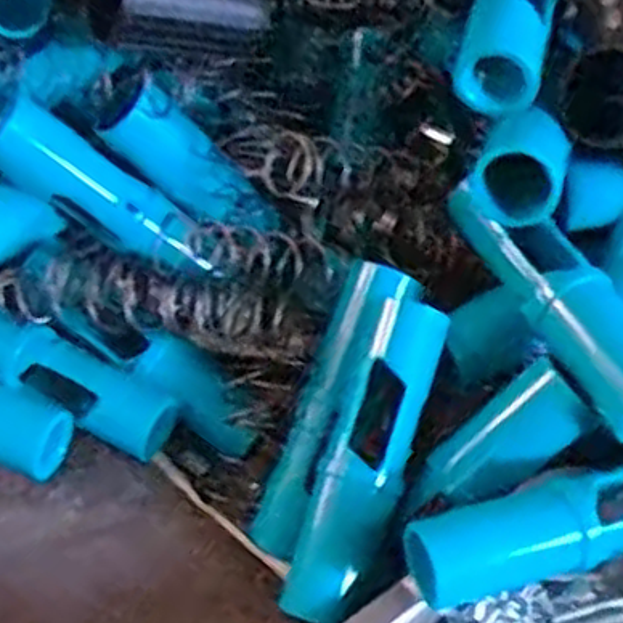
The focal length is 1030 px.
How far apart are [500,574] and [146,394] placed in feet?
0.522

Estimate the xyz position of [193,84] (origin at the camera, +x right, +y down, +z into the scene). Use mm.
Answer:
(-46, -86, 412)

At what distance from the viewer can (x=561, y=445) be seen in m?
0.357

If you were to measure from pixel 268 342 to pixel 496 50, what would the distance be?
0.134 m

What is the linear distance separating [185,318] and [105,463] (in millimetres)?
66

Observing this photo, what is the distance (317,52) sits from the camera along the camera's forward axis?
42.7 cm

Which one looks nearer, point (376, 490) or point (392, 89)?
point (376, 490)

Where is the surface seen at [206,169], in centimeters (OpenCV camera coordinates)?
(-4.3, -5.6, 42.7)

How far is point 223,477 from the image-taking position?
41.3 centimetres

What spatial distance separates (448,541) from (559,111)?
164mm

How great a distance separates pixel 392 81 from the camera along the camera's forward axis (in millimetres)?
433

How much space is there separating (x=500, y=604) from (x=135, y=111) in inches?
8.99

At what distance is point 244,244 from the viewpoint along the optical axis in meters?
0.405

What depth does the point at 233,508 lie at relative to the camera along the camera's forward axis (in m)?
0.412

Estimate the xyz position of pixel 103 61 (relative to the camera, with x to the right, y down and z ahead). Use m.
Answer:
(-0.078, -0.092, 0.402)

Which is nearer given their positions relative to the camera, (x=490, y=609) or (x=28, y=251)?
(x=490, y=609)

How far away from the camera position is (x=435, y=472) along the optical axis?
36.6cm

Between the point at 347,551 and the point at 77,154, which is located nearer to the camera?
the point at 347,551

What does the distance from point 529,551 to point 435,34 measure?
0.707 ft

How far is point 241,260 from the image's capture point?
15.93 inches

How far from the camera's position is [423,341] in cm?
37.4
